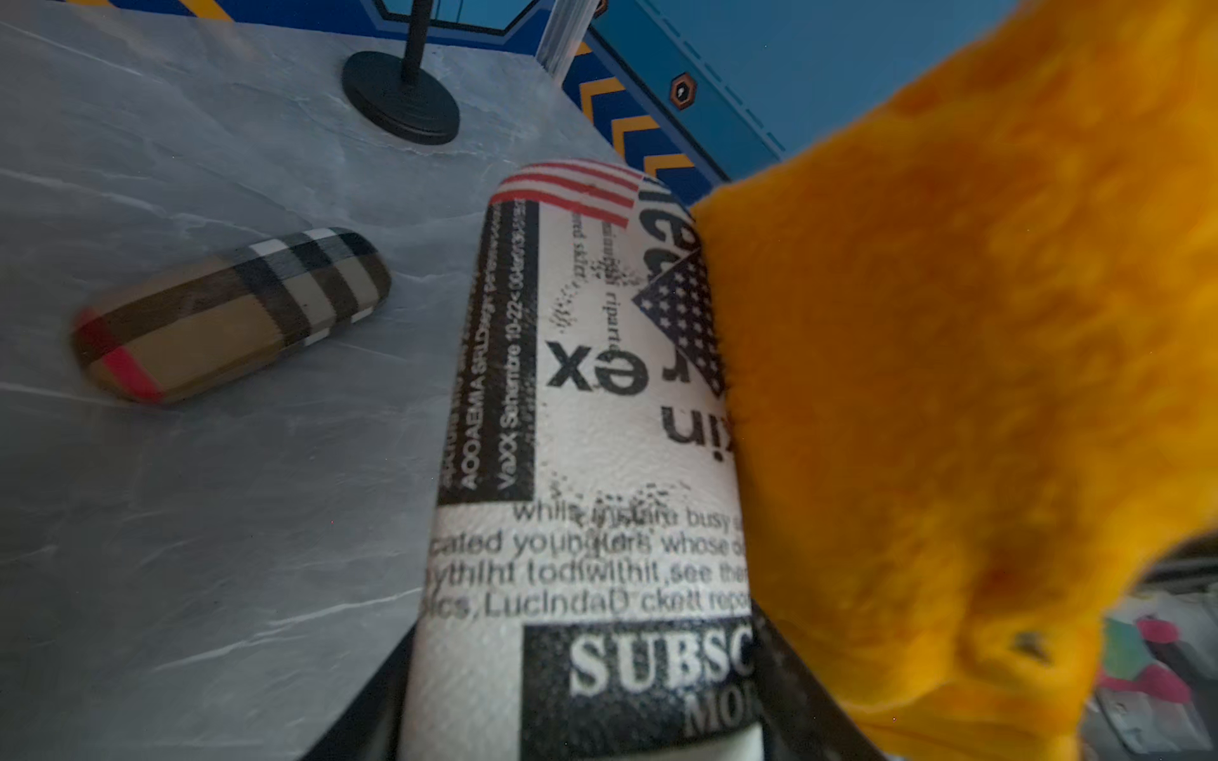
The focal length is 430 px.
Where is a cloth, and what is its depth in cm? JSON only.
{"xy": [956, 361], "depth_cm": 6.6}
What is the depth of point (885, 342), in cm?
7.4
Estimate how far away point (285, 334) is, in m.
0.251
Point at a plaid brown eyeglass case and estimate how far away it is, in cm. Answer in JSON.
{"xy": [229, 318], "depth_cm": 23.4}
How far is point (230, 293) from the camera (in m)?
0.239
